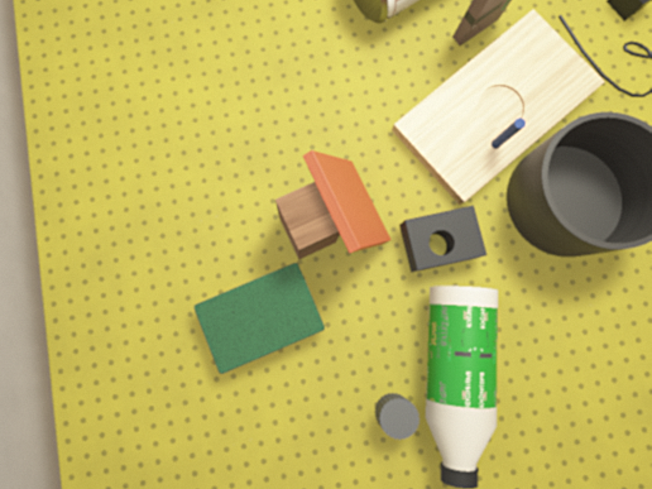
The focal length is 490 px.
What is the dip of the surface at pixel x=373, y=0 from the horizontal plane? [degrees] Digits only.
90
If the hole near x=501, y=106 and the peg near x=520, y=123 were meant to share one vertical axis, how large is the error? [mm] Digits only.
38
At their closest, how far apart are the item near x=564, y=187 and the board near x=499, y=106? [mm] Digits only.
5
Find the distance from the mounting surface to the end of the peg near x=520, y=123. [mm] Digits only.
51
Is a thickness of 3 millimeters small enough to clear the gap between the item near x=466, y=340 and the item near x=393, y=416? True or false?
true
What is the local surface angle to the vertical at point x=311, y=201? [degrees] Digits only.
90
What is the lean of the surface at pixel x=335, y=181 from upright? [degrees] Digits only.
28
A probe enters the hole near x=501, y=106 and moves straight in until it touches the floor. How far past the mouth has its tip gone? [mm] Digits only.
4
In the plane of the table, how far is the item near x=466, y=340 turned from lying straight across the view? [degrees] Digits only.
87
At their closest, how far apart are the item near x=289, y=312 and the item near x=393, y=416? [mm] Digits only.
79
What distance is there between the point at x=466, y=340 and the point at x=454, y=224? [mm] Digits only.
105
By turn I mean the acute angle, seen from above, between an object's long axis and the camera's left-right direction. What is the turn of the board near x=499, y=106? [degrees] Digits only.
41
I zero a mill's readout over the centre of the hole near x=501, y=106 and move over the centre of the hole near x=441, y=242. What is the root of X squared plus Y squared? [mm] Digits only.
147
